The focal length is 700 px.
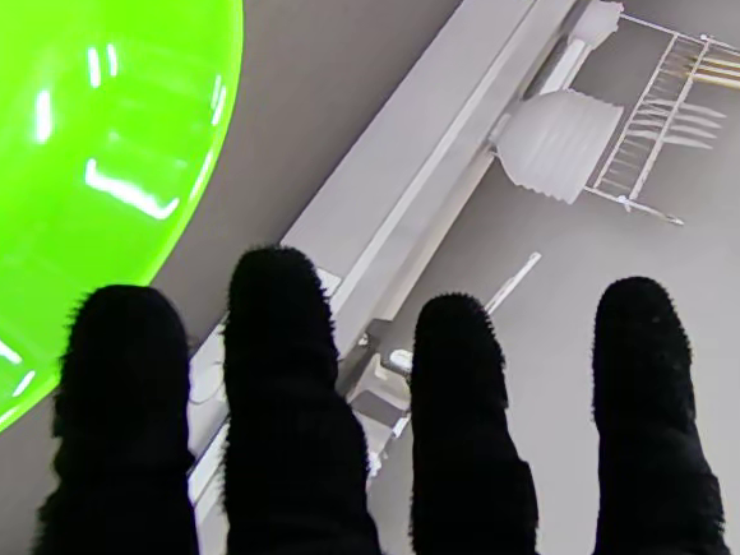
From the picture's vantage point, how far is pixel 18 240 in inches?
9.25

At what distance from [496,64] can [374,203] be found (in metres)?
0.167

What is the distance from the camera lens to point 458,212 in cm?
52.0

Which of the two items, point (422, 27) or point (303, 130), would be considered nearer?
point (303, 130)

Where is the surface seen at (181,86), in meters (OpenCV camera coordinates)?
(-0.059, -0.061, 0.230)

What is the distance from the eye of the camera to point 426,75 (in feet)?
1.915

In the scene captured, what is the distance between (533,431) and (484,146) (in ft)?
0.756

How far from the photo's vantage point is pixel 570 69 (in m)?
0.572

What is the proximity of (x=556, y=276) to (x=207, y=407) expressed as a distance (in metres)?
0.256

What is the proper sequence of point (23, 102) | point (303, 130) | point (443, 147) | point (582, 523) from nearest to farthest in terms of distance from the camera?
point (23, 102), point (582, 523), point (303, 130), point (443, 147)

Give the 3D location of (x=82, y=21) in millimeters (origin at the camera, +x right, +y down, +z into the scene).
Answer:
(-85, -77, 219)

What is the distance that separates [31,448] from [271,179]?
20.7cm

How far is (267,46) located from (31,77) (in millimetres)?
165

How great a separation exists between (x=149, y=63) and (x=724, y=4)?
1.858ft

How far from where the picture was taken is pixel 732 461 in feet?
1.355

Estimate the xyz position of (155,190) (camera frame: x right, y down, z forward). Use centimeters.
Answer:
(-7.0, -2.9, 24.0)

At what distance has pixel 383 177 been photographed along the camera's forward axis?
54.4 centimetres

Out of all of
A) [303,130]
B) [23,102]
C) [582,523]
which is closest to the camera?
[23,102]

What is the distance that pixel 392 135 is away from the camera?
22.08 inches

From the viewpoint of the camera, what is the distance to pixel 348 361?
0.479 m

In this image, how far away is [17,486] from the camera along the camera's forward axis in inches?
15.07

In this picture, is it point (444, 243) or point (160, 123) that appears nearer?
point (160, 123)
